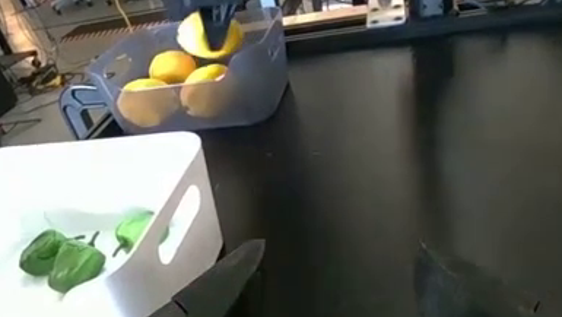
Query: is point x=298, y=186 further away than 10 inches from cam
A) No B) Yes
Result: B
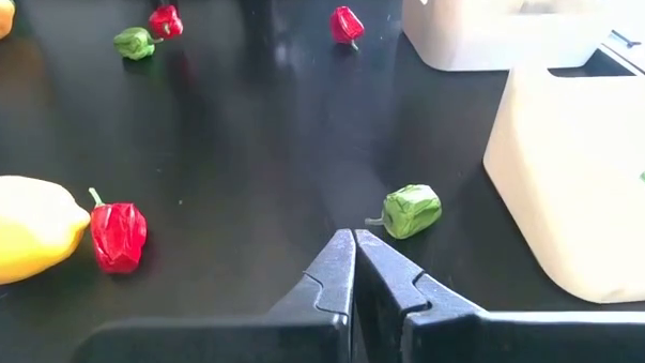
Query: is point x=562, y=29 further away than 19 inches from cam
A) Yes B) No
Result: B
